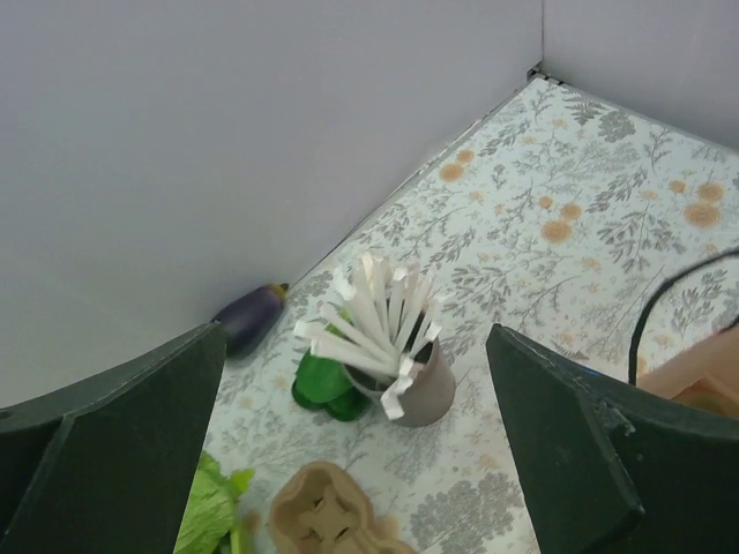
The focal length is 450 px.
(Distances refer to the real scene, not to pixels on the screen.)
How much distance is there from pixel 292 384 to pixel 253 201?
9.95 inches

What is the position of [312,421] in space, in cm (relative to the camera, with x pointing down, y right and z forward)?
(19.2, -6.6, 61.7)

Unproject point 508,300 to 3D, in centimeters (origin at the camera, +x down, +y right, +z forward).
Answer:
(2.7, 20.2, 61.8)

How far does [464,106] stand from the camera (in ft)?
2.54

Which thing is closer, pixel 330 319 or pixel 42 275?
pixel 330 319

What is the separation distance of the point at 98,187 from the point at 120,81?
0.373ft

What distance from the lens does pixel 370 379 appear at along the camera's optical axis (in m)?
0.50

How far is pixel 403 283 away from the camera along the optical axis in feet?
1.44

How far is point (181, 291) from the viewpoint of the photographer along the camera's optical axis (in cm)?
62.8

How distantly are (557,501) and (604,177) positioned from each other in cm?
68.2

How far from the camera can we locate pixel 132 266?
55.8 cm

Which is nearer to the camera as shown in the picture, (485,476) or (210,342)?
(210,342)

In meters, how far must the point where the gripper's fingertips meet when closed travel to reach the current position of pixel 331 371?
0.43

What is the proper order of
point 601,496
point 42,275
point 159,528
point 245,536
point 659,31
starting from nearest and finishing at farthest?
point 601,496 → point 159,528 → point 42,275 → point 245,536 → point 659,31

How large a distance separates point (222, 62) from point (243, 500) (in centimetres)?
53.6

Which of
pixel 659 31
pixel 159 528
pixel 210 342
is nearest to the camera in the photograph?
pixel 159 528

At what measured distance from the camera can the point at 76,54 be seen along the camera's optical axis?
1.334 feet

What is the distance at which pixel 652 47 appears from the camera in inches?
25.74

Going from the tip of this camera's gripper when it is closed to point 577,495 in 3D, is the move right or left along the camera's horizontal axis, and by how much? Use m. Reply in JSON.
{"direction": "right", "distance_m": 0.045}

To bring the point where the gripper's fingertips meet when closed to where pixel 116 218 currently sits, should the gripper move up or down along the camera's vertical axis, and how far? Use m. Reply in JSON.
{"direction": "up", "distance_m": 0.089}

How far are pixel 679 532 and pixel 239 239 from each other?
62.1cm

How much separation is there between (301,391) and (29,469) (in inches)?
20.43

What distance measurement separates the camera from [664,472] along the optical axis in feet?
0.21

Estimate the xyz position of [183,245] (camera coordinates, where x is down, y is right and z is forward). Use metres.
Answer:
(-0.047, -0.230, 0.586)

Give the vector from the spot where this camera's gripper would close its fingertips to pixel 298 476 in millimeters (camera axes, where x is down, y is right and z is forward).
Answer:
(206, -70, 369)

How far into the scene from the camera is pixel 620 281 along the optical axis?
58.5 centimetres

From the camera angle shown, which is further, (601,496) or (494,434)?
(494,434)
